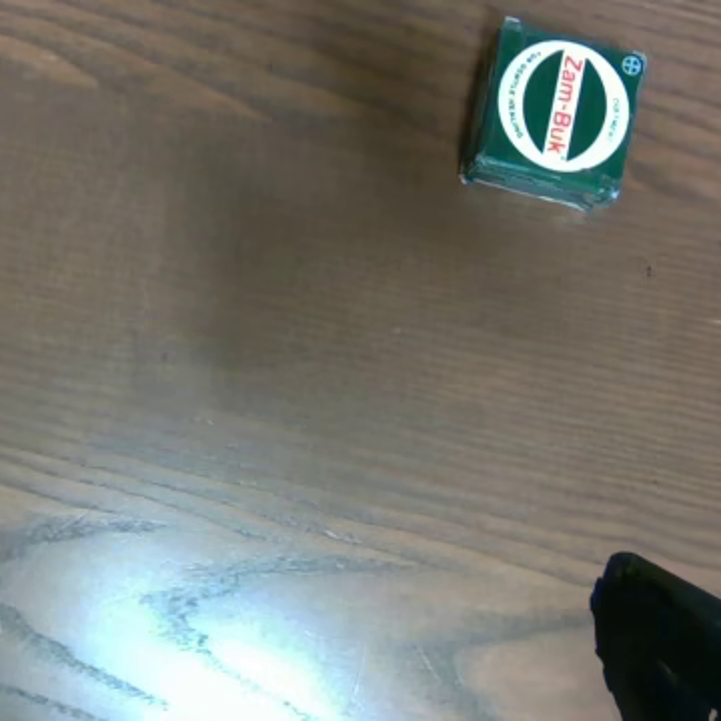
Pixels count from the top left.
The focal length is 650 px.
How far does the hand need to go straight ahead to be even with the dark green box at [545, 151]? Answer in mm. -> 206 mm.
How far to the side of the end effector does the dark green box lie? Answer in mm. -> 110 mm right.
wrist camera: gripper needs up or down to point at the dark green box? -> Up.
